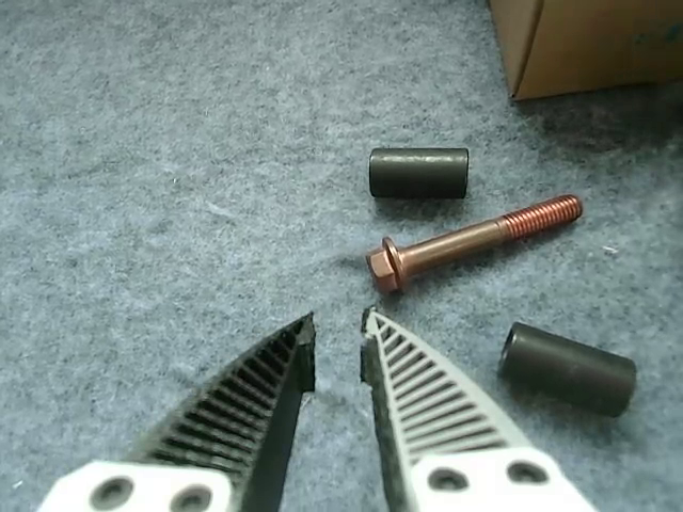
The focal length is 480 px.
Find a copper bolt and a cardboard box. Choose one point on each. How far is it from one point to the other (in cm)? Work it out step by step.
Copper bolt: pixel (392, 266), depth ≈ 15.9 cm
Cardboard box: pixel (562, 47), depth ≈ 16.0 cm
Gap across the image ≈ 9.2 cm
Depth gap = 16.0 − 15.9 = 0.1 cm
Total distance = √(gap across the image² + depth gap²) = √(9.2² + 0.1²) = 9.2 cm
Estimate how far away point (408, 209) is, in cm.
18.0
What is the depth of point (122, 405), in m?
0.171
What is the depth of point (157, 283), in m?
0.186
